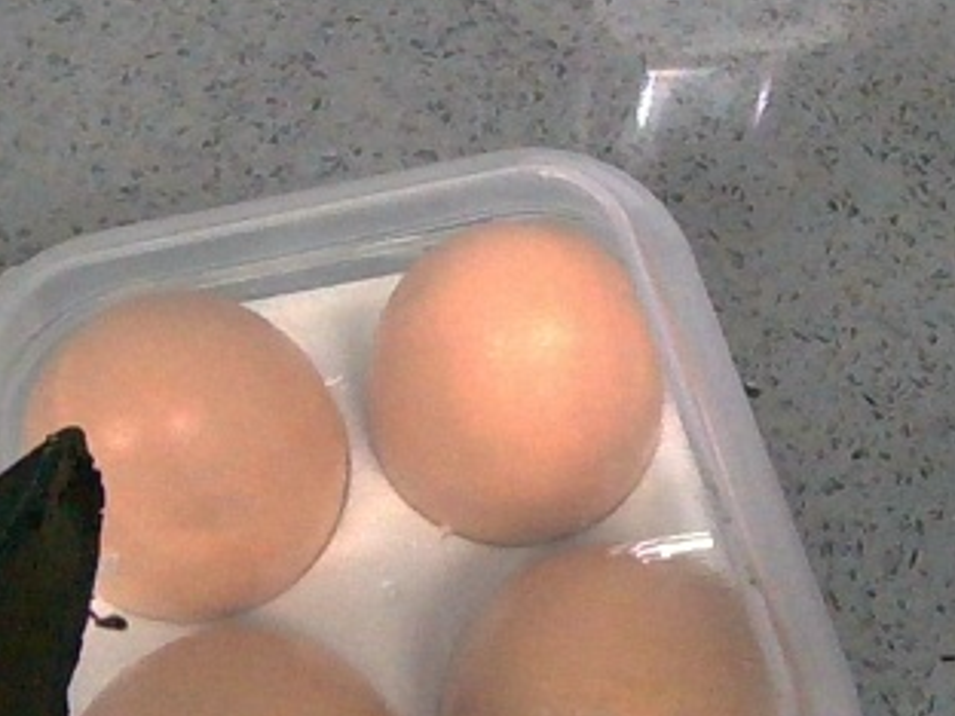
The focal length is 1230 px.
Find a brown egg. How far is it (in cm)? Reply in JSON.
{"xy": [515, 377], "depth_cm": 15.0}
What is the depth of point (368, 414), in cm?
16.8
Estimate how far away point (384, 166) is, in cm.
23.9
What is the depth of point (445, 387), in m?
0.154
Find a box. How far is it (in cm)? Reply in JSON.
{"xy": [304, 209], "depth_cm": 15.4}
